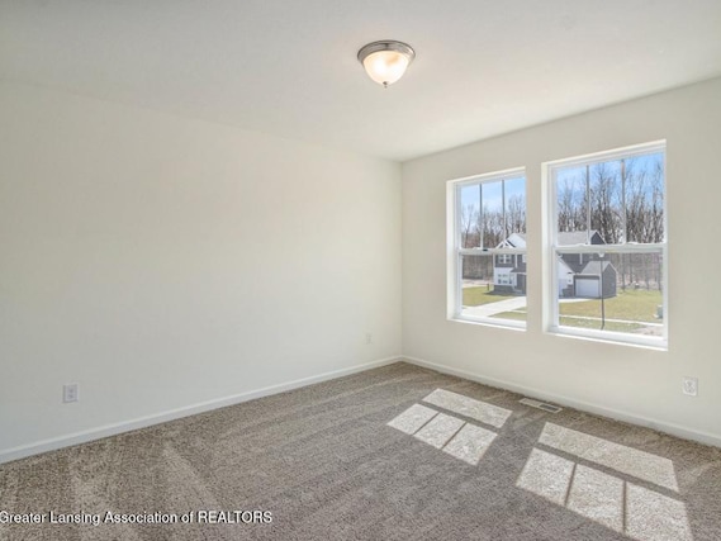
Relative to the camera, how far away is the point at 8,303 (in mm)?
2713

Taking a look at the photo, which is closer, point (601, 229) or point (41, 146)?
point (41, 146)

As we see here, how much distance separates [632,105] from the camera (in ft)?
10.3

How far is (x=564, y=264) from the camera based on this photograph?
148 inches

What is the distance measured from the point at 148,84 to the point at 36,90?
766mm

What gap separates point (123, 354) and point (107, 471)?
2.92ft

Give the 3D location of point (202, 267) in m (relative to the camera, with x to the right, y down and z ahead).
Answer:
(-1.36, -0.02, 3.54)

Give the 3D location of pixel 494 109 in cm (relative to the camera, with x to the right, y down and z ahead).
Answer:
(109, -130, 331)

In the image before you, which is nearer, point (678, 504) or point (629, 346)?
point (678, 504)

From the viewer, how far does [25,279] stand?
2769 millimetres

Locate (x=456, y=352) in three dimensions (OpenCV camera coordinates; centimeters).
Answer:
(106, 91, 450)

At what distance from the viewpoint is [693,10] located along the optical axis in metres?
2.01

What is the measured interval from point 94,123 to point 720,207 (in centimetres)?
445

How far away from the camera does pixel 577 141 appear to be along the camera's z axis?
3.48m

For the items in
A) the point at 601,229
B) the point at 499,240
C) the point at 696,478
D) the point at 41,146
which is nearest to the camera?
the point at 696,478

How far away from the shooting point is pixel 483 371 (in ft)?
13.9

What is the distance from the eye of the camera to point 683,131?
115 inches

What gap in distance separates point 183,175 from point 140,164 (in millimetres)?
325

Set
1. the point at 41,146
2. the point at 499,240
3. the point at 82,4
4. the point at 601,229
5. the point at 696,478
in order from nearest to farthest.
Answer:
the point at 82,4
the point at 696,478
the point at 41,146
the point at 601,229
the point at 499,240

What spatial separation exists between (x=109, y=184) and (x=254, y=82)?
1.35 metres

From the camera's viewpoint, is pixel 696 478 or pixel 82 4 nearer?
pixel 82 4

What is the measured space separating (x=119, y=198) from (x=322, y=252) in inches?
76.0

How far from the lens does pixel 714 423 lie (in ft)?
9.19
